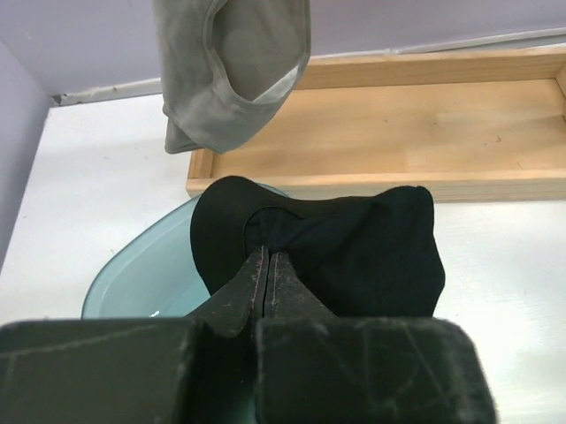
Q1. How far does the grey underwear lie from the point of view of this shot?
A1. ~28.8 cm.

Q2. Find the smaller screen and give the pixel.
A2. No smaller screen in this image.

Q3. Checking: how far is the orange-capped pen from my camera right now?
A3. Orange-capped pen not visible.

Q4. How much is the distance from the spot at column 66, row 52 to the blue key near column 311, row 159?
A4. No blue key in this image.

Q5. Roughly how far is the spot at column 403, row 50 from the spot at column 319, row 381 in the actual scene?
A5. ~69.8 cm.

Q6. Where in the image do you see the teal bin, and how far from the camera (in cm)?
A6. column 133, row 283, 36.9 cm

Q7. Depth-wise, which is further back, the spot at column 304, row 105 or the black underwear near column 354, row 256?
A7. The spot at column 304, row 105.

